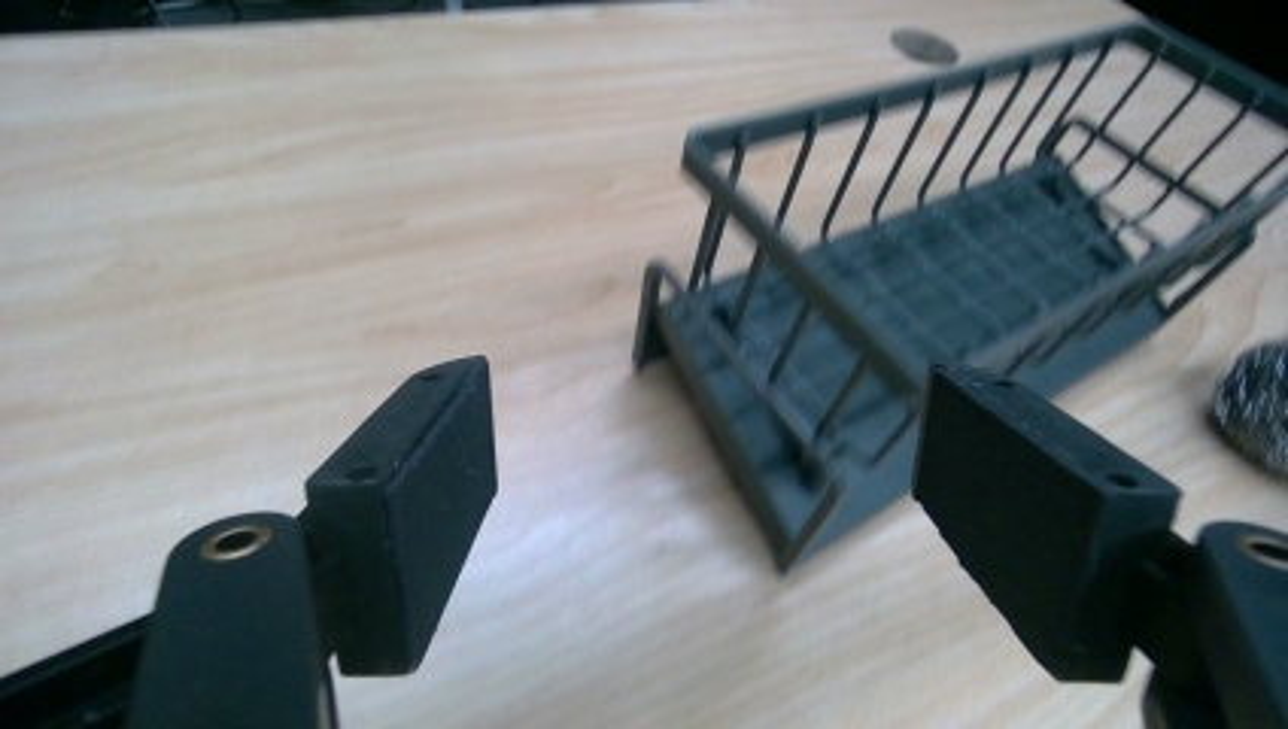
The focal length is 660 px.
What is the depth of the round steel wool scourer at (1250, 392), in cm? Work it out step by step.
True span ≈ 4.2 cm
Edges: (1250, 350), (1250, 457)
Span in the image = 457 - 350 = 107 px
Distance = focal length × true span / span in the image = 660 × 4.2 / 107 = 25.9 cm
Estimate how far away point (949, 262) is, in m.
0.268
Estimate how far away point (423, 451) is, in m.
0.070
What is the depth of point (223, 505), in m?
0.201
